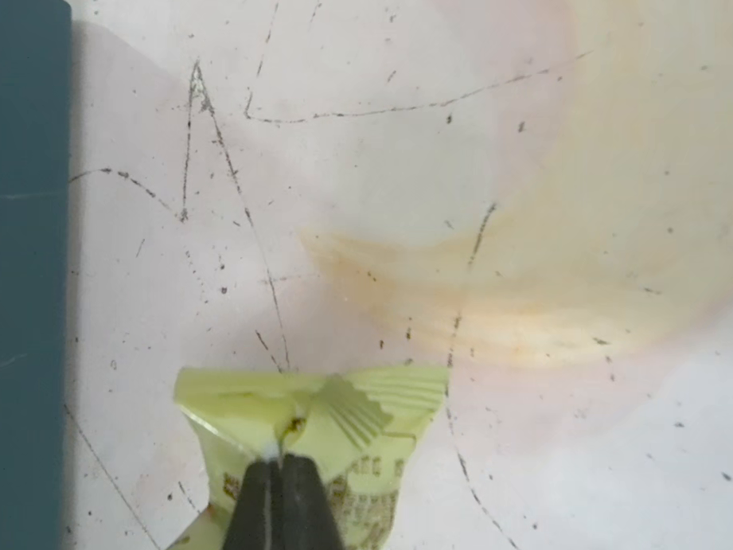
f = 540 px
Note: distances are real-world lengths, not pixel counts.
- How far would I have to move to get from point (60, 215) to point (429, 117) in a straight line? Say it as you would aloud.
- Twelve centimetres
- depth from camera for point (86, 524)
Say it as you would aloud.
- Nineteen centimetres
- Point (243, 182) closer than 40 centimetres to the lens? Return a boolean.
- True
